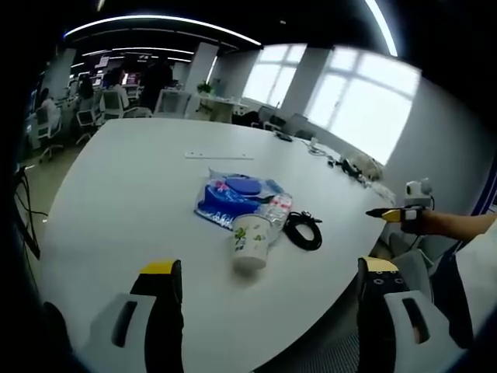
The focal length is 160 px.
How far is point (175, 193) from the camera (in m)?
0.35
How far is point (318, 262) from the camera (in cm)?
33.0
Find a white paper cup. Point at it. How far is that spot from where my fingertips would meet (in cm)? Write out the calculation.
Where the fingertips would meet: pixel (261, 255), depth ≈ 12.4 cm
White paper cup: pixel (251, 227), depth ≈ 26.8 cm
Forward = object depth − fingertip depth = 26.8 − 12.4 = 14.4 cm
Right of the fingertips ≈ -2.0 cm
Down from the fingertips ≈ 0.8 cm
Distance = √(forward² + right² + down²) = √(14.4² + (-2.0)² + 0.8²) = 14.6 cm
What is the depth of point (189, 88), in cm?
422.2
